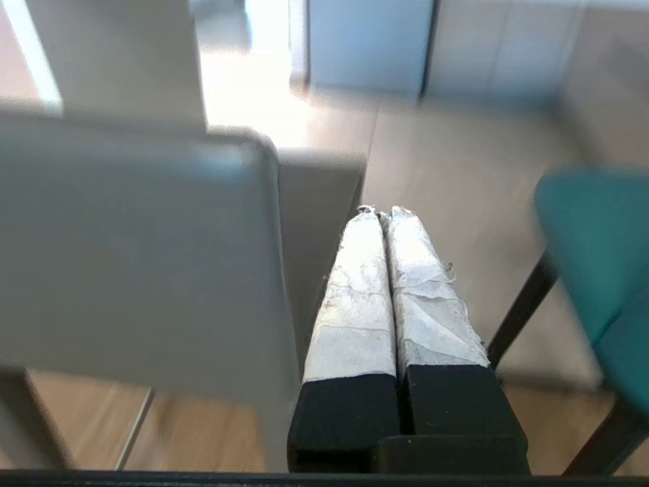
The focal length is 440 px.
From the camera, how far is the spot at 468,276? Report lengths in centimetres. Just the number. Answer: 130.2
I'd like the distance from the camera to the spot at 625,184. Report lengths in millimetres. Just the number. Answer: 534
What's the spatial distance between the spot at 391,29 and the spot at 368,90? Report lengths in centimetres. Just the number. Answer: 32.8
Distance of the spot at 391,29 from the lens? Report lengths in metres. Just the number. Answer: 2.183
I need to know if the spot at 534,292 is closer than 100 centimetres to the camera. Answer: yes
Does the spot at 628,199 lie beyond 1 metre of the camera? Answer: no
